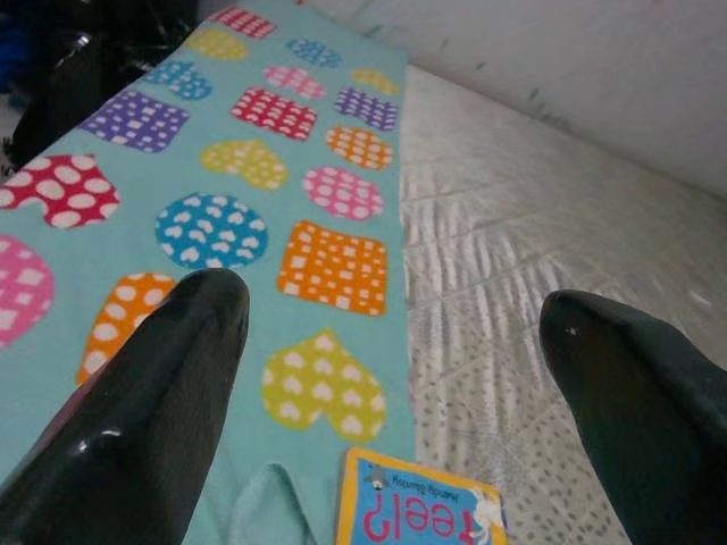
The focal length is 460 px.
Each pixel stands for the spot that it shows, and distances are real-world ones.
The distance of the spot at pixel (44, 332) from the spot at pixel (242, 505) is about 22.8 cm.
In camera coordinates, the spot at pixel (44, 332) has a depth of 39.5 cm.
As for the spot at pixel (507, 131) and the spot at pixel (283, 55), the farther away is the spot at pixel (507, 131).
